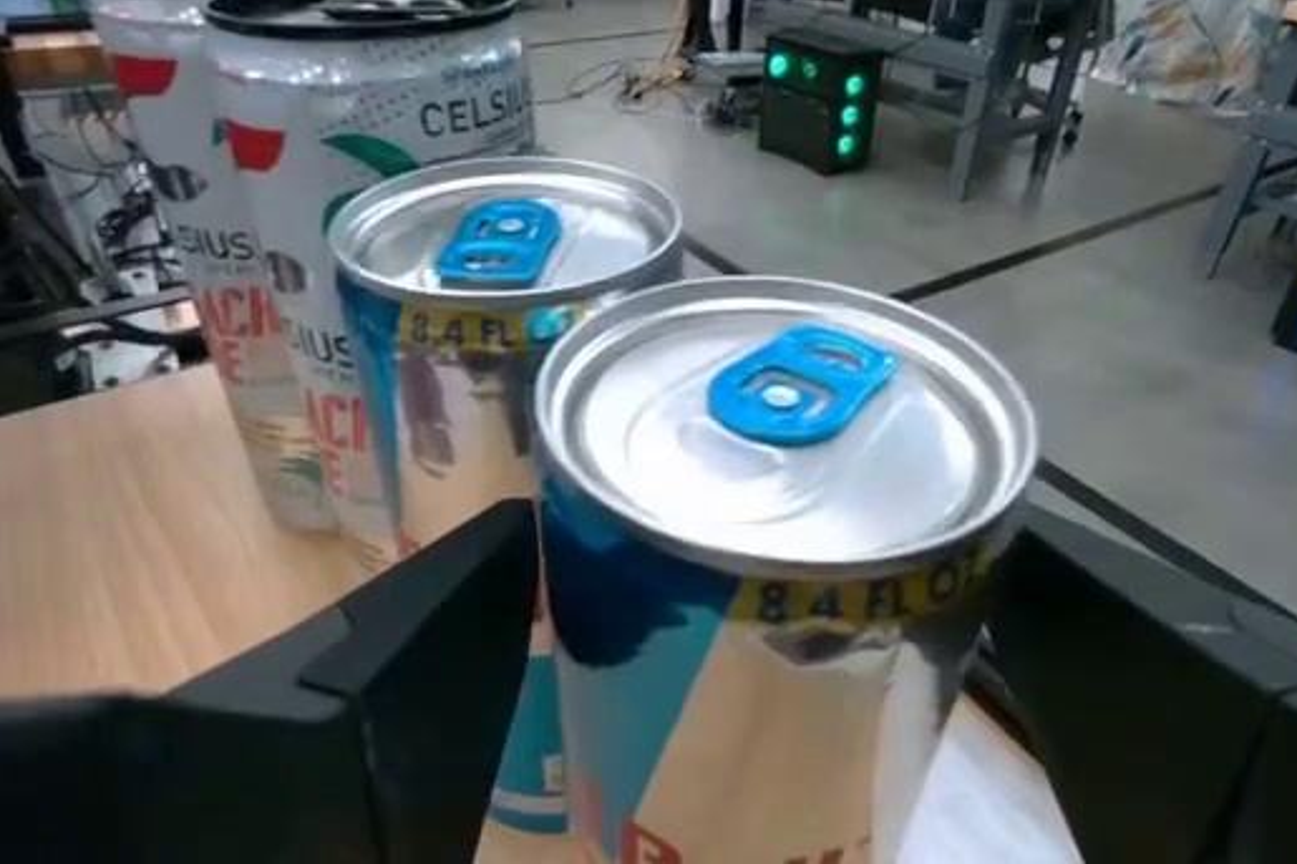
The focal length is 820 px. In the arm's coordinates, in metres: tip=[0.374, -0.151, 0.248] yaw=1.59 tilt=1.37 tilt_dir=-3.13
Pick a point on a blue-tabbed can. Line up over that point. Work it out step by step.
Blue-tabbed can: pixel (489, 248)
Going straight down, the gripper lands at: (759, 546)
Gap right in the image ≈ -0.036 m
Gap up in the image ≈ 0.020 m
Image right, in the arm's axes = (cos(yaw), sin(yaw)) = (cos(1.59), sin(1.59)) = (-0.019, 1.000)
Image up, in the arm's axes = (-sin(yaw), cos(yaw)) = (-1.000, -0.019)
Move = gap right × image right + gap up × image up = -0.036 × (-0.019, 1.000) + 0.020 × (-1.000, -0.019) = (-0.019, -0.036) m
New position = tip + move = (0.374, -0.151) + (-0.019, -0.036) = (0.355, -0.187) m
Distance to move = √((-0.019)² + (-0.036)²) = 0.041 m
Lined up before moving (within 0.02 m)? 0.041 ≥ 0.02, so no
